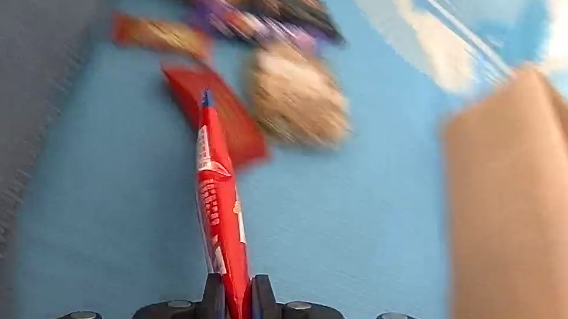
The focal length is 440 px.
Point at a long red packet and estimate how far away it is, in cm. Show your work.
Location: (218, 203)
Edge pixels: (206, 249), (245, 243)
Size in pixels = sqrt((245 - 206)**2 + (249 - 243)**2) = 39 px
Actual size ~ 1.5 cm
Distance = focal length * actual size / size in pixels = 440 * 1.5 / 39 = 16.9 cm
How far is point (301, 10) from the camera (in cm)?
35.7
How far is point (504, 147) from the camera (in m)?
0.346
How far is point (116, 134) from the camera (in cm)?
24.8
